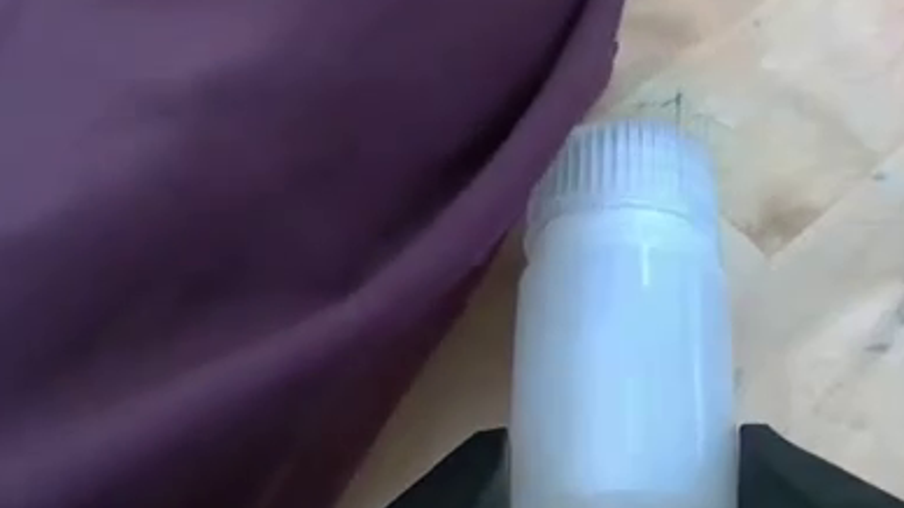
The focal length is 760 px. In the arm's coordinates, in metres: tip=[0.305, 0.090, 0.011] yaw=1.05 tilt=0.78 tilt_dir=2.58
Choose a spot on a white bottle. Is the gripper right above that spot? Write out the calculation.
White bottle: at (613, 360)
Going straight down, the gripper lands at: (621, 451)
Offset right in the image: about -0.002 m
Offset up in the image: about 0.010 m
Image right, in the arm's axes = (cos(yaw), sin(yaw)) = (cos(1.05), sin(1.05)) = (0.498, 0.867)
Image up, in the arm's axes = (-sin(yaw), cos(yaw)) = (-0.867, 0.498)
Move = offset right * image right + offset up * image up = -0.002 * (0.498, 0.867) + 0.010 * (-0.867, 0.498) = (-0.010, 0.003) m
New position = tip + move = (0.305, 0.090) + (-0.010, 0.003) = (0.295, 0.093) m
Length of the move = sqrt((-0.010)^2 + 0.003^2) = 0.010 m
Lined up (within 0.02 m)? 0.010 < 0.02, so yes
